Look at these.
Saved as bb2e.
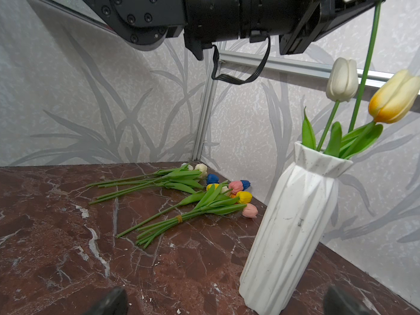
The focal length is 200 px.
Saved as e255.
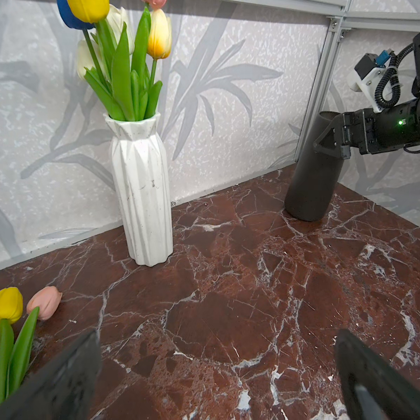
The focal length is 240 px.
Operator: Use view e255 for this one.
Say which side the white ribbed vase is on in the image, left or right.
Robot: Left.
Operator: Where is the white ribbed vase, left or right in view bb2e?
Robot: Right.
